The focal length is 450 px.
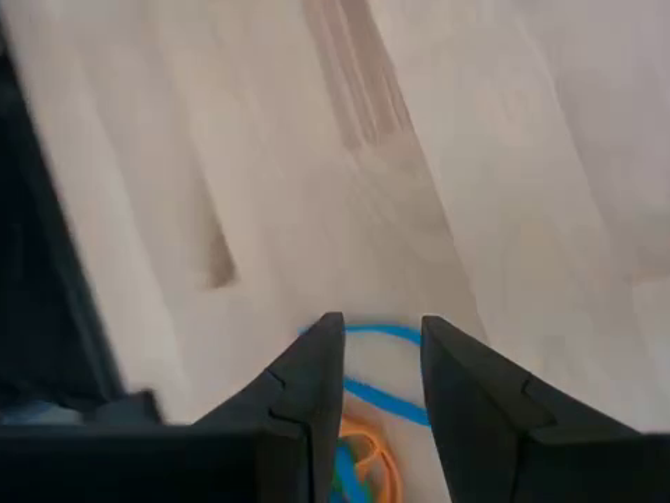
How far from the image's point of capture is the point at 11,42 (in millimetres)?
240

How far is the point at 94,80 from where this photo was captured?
221mm

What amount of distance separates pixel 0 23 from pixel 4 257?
126 mm

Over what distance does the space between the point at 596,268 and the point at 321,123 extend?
0.361ft

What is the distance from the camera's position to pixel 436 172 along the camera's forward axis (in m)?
0.161

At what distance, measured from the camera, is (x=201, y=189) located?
20.2 cm

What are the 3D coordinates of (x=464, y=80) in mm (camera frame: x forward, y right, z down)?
(154, 44, -58)

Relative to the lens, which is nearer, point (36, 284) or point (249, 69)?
point (249, 69)

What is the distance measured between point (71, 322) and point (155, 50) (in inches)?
5.84

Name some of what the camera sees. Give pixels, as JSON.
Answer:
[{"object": "blue band", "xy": [376, 336]}]

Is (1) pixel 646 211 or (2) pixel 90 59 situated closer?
(1) pixel 646 211

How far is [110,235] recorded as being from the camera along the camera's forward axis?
22.7cm

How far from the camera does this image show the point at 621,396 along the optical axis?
0.144 metres

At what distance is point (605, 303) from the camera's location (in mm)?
144

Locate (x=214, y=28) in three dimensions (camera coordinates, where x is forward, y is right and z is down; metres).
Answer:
(0.191, -0.051, -0.093)

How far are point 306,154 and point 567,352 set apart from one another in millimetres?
119

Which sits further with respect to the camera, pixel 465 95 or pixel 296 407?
pixel 465 95

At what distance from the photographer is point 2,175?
256mm
